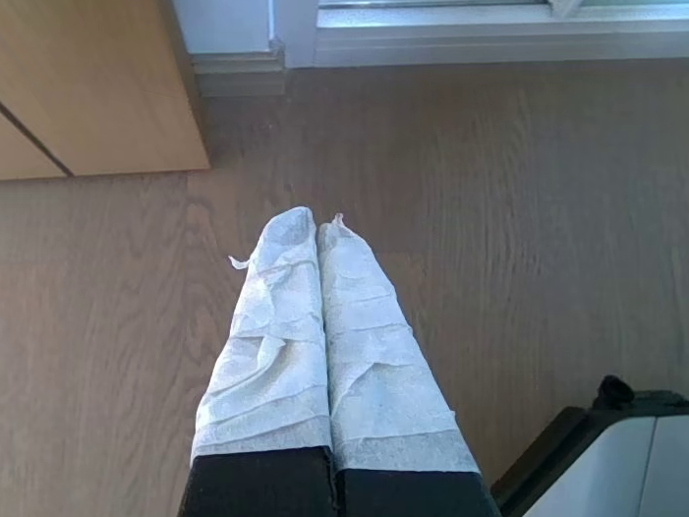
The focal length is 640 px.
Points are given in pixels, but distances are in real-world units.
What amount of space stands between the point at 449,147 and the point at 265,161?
8.65 inches

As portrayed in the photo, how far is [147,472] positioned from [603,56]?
0.723 meters

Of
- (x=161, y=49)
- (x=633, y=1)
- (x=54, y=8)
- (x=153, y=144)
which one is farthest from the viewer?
(x=633, y=1)

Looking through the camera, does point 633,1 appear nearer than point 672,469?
No

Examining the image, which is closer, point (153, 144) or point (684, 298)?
point (153, 144)

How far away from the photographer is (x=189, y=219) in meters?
0.736

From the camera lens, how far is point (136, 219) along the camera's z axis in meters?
0.726

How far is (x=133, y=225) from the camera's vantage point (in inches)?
28.52

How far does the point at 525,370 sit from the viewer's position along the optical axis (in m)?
0.751

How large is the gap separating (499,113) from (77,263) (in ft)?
1.749

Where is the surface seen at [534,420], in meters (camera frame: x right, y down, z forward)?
(0.205, 0.178, 0.740)

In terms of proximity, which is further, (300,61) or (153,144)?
(300,61)

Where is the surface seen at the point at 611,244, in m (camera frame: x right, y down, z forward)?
(0.304, -0.017, 0.791)

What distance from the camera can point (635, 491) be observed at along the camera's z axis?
0.478m

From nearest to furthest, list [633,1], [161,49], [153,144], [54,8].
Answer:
1. [54,8]
2. [161,49]
3. [153,144]
4. [633,1]

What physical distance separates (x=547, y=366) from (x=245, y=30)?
49.6cm

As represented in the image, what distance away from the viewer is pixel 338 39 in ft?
2.439

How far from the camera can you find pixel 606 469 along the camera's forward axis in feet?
1.560

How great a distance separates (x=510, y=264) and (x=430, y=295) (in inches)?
3.92

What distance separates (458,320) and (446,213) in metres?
0.126

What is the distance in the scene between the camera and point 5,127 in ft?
1.804

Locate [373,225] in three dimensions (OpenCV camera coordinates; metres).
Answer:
(0.031, -0.039, 0.762)

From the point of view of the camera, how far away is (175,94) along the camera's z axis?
1.741 ft
